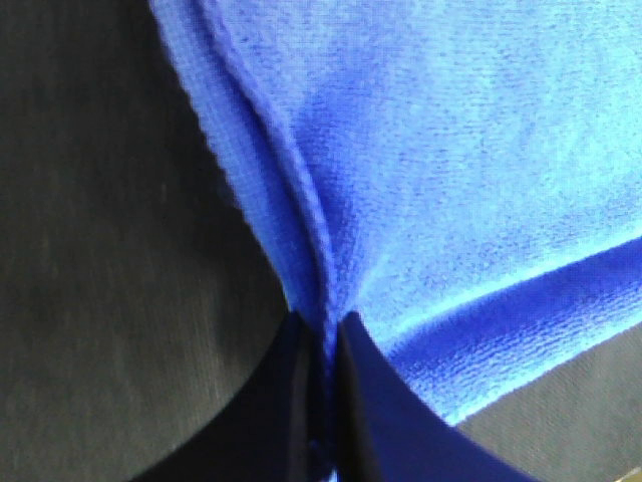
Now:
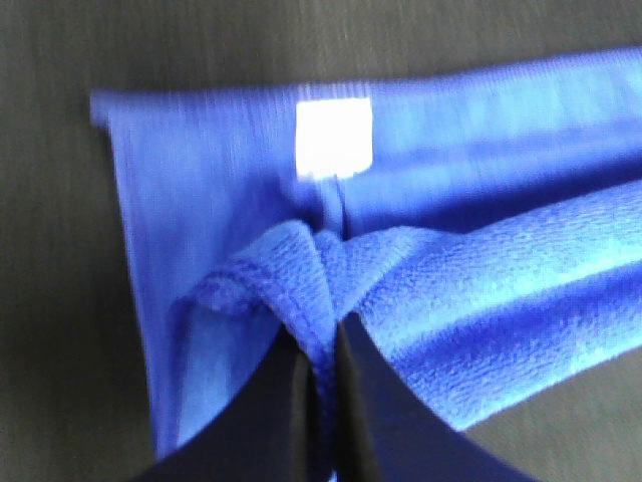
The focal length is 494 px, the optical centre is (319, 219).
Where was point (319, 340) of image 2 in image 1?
moved
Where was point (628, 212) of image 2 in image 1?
out of view
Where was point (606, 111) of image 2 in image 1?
out of view
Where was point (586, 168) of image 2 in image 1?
out of view
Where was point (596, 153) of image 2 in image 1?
out of view
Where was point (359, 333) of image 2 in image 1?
on the gripper
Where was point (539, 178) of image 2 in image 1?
out of view
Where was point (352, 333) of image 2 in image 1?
on the gripper
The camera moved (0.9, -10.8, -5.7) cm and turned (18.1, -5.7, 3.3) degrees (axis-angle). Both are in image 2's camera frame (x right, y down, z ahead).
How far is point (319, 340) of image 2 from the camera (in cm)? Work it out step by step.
Same point in image 1: it moved, so can't triangulate
Depth ≈ 9.9 cm
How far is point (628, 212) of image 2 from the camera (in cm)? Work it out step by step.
Same point in image 1: out of view, so can't triangulate
Depth ≈ 18.3 cm
